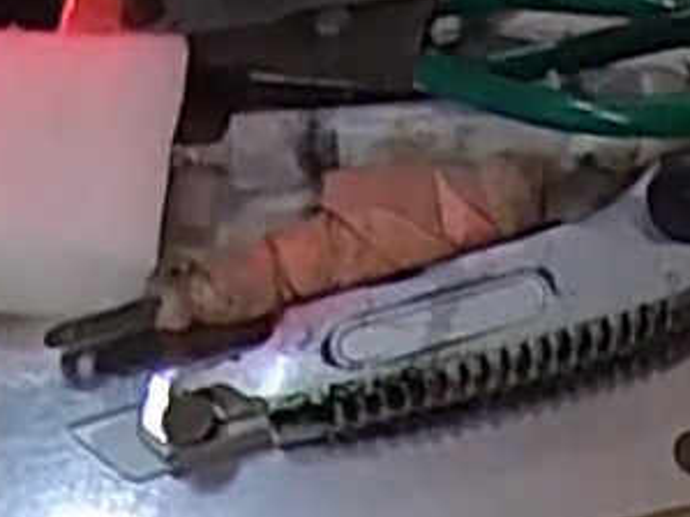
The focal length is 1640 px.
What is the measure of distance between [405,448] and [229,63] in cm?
11.6

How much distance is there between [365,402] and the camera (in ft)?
1.24

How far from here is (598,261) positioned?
38.5 cm

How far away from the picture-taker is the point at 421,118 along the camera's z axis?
0.41 metres

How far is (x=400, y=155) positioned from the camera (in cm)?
40.7

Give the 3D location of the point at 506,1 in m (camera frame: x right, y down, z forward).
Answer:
(0.044, -0.070, 0.445)

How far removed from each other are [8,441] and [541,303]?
12.5cm

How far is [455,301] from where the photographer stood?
0.38m

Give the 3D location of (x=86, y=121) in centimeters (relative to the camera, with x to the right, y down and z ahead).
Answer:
(-6.2, -3.4, 41.1)

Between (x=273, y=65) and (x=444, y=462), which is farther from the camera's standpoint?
(x=273, y=65)

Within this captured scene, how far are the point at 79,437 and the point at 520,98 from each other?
130 millimetres

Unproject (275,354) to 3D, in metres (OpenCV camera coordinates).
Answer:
(-0.015, 0.022, 0.381)

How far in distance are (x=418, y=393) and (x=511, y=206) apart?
52 mm

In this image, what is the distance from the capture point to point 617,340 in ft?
1.26

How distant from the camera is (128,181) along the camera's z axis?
0.40 m

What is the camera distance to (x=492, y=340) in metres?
0.38

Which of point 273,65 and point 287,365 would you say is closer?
point 287,365

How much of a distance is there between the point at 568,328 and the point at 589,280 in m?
0.01

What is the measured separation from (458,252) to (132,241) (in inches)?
2.98

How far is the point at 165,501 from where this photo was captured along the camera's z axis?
1.245 feet
